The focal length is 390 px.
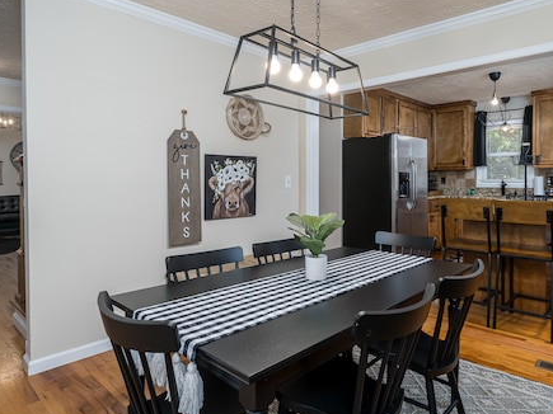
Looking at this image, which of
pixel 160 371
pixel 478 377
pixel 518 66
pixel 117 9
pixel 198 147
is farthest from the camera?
pixel 518 66

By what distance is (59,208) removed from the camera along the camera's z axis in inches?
105

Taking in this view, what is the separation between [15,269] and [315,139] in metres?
4.52

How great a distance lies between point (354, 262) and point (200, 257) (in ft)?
3.07

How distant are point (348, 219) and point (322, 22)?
232 cm

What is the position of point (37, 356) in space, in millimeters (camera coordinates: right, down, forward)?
(-1532, 956, 2652)

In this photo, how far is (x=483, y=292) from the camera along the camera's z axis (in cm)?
364

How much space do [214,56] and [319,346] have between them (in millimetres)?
2881

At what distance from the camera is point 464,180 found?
6.37m

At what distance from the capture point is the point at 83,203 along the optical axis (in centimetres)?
276

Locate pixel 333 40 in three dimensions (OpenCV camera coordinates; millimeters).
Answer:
(538, -1560, 3479)

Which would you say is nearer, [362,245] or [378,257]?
[378,257]

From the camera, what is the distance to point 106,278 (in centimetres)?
291

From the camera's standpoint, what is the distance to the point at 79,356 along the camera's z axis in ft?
9.26

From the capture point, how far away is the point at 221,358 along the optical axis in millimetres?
1175

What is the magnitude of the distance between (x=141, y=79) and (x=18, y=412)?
7.36 feet

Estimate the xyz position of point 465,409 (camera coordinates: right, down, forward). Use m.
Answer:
(1.03, 1.09, 2.09)

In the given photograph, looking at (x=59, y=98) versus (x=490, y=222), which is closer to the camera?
(x=59, y=98)

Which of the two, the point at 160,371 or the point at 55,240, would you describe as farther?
the point at 55,240

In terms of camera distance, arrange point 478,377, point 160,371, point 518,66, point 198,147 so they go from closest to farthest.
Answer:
1. point 160,371
2. point 478,377
3. point 198,147
4. point 518,66

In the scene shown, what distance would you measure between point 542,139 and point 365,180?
287 centimetres

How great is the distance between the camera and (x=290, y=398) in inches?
57.6

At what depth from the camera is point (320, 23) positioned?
3107 mm
